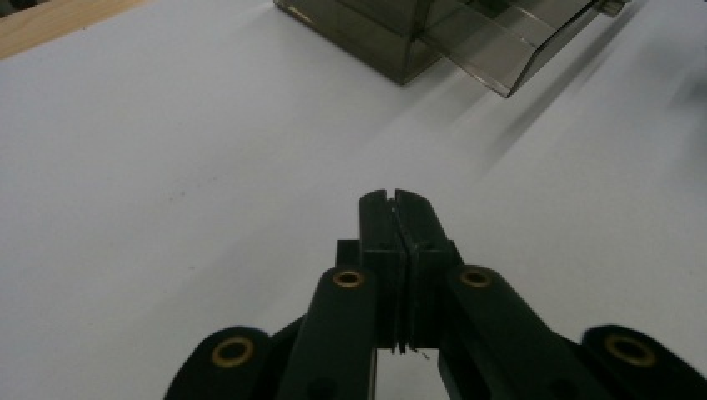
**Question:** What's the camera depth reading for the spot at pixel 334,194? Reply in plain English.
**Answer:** Depth: 19.6 centimetres.

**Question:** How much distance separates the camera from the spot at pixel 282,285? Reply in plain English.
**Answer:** The spot at pixel 282,285 sits about 16.8 centimetres away.

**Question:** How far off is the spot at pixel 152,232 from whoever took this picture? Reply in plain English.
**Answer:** Looks like 18.0 centimetres.

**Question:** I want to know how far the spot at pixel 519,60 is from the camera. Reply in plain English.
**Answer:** I'd say 17.6 centimetres.

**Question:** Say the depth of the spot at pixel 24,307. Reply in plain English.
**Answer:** Somewhere near 15.8 centimetres.

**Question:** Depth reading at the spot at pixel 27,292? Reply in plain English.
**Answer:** Roughly 16.2 centimetres.

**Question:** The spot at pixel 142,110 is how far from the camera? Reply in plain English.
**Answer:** It's 22.3 centimetres away.

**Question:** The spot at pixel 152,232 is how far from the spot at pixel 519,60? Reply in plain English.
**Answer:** Looks like 20.0 centimetres.

